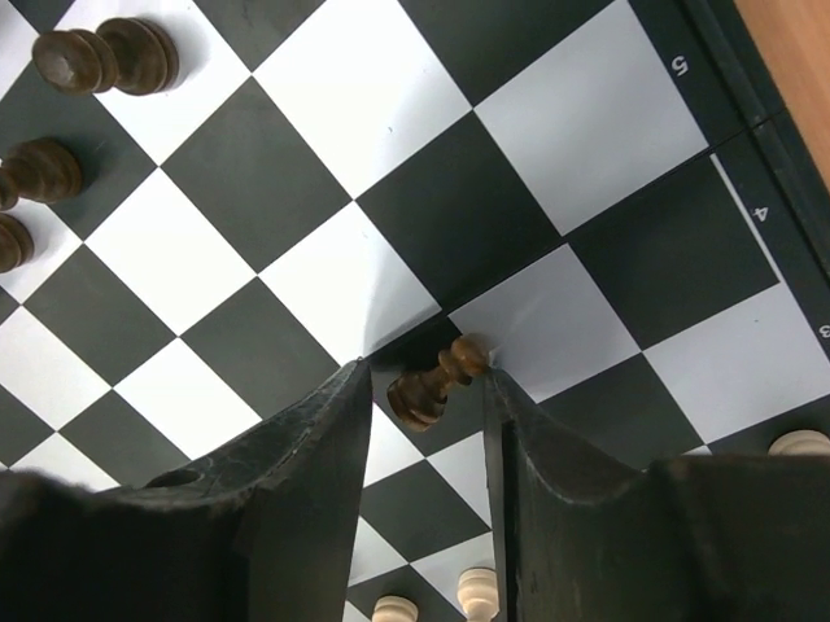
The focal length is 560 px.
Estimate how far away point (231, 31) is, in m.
0.120
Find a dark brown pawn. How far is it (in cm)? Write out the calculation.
Pixel: (122, 57)
Opposite edges: (33, 57), (177, 57)
Size in the image = 177 - 33 = 144 px
Actual size ~ 2.8 cm
Distance = focal length * actual size / size in the image = 560 * 2.8 / 144 = 10.9 cm
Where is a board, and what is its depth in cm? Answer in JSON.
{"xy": [416, 171], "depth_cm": 12.9}
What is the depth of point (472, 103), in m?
0.120
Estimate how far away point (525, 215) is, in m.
0.129
